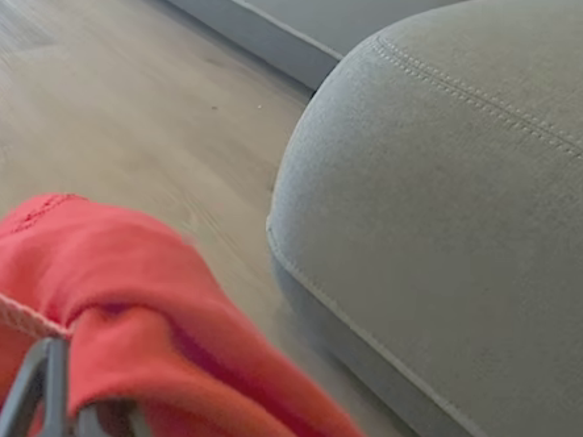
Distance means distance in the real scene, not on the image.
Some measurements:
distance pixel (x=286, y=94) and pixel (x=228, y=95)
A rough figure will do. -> Somewhere around 11 centimetres.
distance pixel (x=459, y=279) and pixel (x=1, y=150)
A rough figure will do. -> Somewhere around 66 centimetres.
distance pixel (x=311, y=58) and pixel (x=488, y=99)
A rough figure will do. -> Somewhere around 64 centimetres.
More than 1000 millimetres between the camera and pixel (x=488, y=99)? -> no
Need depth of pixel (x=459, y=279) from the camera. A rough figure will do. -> I'd estimate 55 centimetres.
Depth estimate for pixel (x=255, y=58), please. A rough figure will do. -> It's roughly 129 centimetres from the lens.
